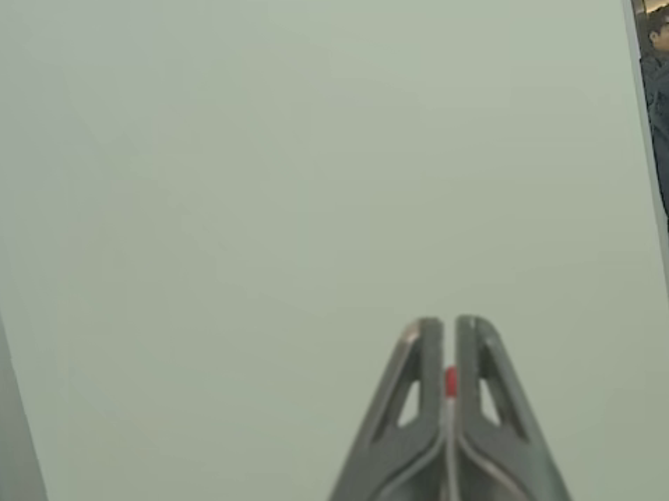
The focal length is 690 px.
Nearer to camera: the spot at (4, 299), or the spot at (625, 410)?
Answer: It's the spot at (4, 299).
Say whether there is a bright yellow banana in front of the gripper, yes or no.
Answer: No, there is no banana in front of the gripper.
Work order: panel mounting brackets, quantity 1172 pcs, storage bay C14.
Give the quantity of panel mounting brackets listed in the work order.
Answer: 1172 pcs
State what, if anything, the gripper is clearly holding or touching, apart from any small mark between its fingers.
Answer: nothing clearly visible
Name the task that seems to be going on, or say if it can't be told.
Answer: unclear from this photo
